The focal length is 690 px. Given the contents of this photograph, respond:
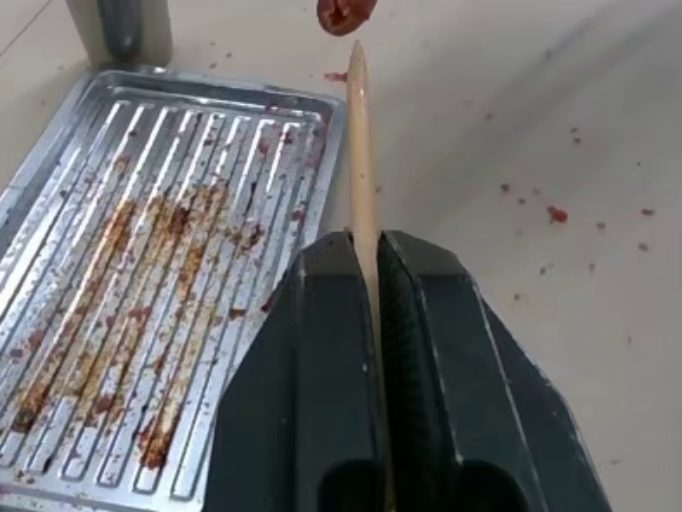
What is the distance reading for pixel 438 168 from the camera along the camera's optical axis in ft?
1.014

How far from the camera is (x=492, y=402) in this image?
64mm

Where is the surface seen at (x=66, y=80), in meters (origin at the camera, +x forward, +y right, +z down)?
(0.364, -0.151, -0.097)

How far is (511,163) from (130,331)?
18.0cm

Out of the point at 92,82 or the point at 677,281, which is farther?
the point at 92,82

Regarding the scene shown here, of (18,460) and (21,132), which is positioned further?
(21,132)

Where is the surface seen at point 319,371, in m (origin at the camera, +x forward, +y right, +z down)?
(0.066, -0.002, 0.011)

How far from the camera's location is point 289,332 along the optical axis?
74 mm

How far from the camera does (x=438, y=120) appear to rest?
0.332 metres

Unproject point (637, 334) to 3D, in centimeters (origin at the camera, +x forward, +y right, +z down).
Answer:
(24.8, 10.5, 2.8)

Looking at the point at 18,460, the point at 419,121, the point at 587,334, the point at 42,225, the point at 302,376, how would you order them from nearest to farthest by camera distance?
the point at 302,376, the point at 18,460, the point at 587,334, the point at 42,225, the point at 419,121

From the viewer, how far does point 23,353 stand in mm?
245

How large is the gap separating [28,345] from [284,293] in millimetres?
201

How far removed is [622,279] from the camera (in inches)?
10.48

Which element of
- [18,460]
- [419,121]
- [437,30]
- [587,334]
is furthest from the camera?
[437,30]

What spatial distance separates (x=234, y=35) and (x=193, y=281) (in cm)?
18.3

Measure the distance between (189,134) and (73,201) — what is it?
6.3 centimetres

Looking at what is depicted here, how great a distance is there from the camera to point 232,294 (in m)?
0.261

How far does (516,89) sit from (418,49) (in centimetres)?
6.0

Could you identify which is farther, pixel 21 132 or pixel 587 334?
pixel 21 132

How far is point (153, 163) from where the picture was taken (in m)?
0.310

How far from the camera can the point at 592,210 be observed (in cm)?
29.2

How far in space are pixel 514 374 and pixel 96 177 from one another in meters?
0.275
